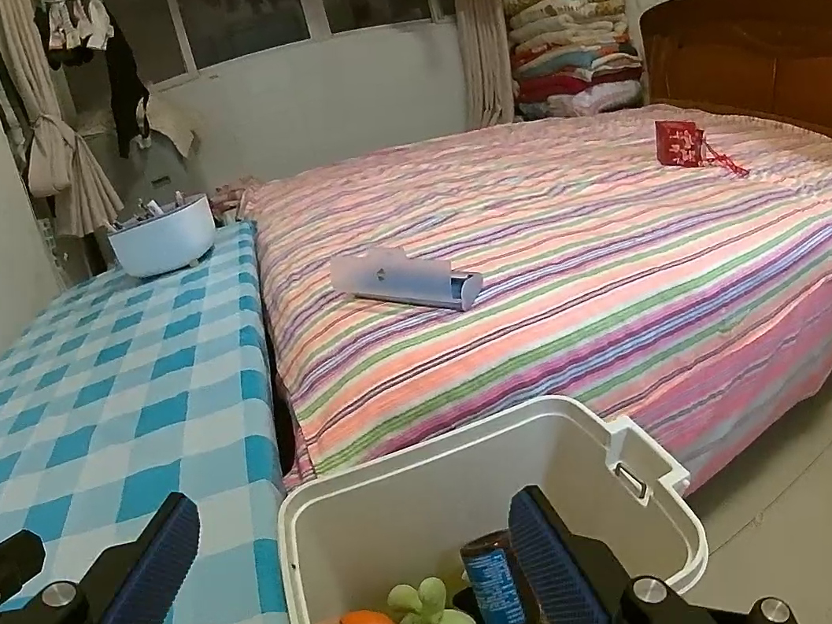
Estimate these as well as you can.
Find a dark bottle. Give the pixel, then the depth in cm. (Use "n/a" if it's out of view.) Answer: (x=501, y=588), 30 cm
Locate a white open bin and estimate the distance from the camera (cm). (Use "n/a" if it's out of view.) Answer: (x=662, y=525), 22 cm
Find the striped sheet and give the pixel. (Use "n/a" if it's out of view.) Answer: (x=591, y=289)
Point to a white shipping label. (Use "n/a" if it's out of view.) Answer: n/a
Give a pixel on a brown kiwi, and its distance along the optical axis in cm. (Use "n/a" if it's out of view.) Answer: n/a
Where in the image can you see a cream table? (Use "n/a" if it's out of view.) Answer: n/a
